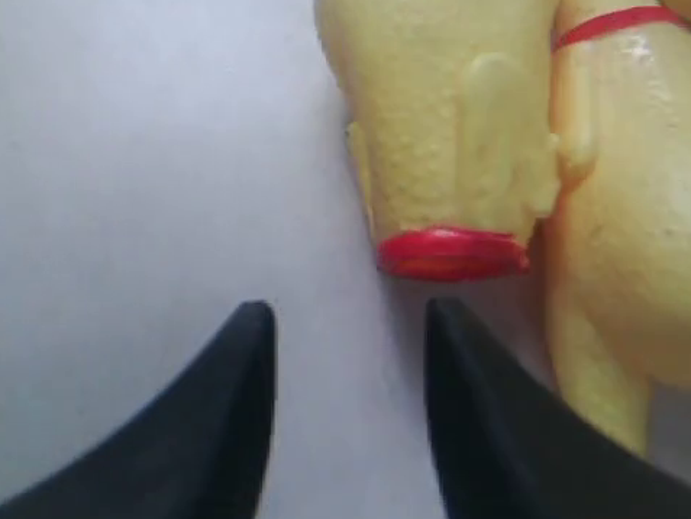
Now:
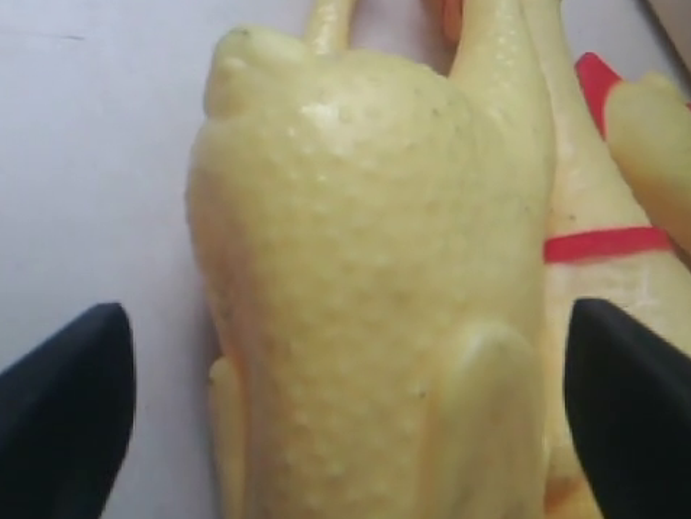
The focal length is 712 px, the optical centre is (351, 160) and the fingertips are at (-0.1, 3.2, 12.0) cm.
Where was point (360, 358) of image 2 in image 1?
[413, 78]
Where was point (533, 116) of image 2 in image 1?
out of view
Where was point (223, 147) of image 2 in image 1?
out of view
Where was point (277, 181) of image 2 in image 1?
out of view
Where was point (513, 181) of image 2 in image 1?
out of view
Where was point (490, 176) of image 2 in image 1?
out of view
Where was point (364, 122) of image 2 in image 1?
out of view
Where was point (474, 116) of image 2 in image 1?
out of view
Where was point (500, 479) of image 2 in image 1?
[509, 143]
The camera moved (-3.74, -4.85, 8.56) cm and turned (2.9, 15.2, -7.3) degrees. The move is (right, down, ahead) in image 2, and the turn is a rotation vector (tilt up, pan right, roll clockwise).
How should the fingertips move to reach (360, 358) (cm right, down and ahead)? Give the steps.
Same point in image 1: (413, 78)
Lens distortion: small
Without the rotation = (413, 78) rotated by (-2.9, -15.2, 7.3) degrees = (231, 110)
Shift in y = 110 − 358 = -248 px
Pixels from centre = 110 − 160 = -50 px
Depth = (focal length × move down − pixels from centre × move ahead) / shift = (712 × (-4.85) − (-50) × 8.56) / (-248) = (-3453.2 − (-428)) / (-248) = -3025.2 / (-248) = 12.2 cm
Right of the camera = (x − centre x) × depth / focal length = (360 − 351) × 12.2 / 712 = 0.2 cm
Down from the camera = (y − centre y) × depth / focal length = (358 − 160) × 12.2 / 712 = 3.4 cm
From the fingertips = (right, down, depth) − fingertips = (0.2, 3.4, 12.2) − (-0.1, 3.2, 12.0) = (0.3, 0.2, 0.2) cm
Between the fingers? yes
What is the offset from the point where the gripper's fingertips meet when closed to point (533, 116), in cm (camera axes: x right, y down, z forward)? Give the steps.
Same point in image 1: out of view, so can't triangulate
Depth ≈ 17.1 cm
Right of the camera = (x − centre x) × depth / focal length = (533 − 351) × 17.1 / 712 = 4.4 cm
Down from the camera = (y − centre y) × depth / focal length = (116 − 160) × 17.1 / 712 = -1.1 cm
From the fingertips = (right, down, depth) − fingertips = (4.4, -1.1, 17.1) − (-0.1, 3.2, 12.0) = (4.5, -4.3, 5.1) cm
Between the fingers? no
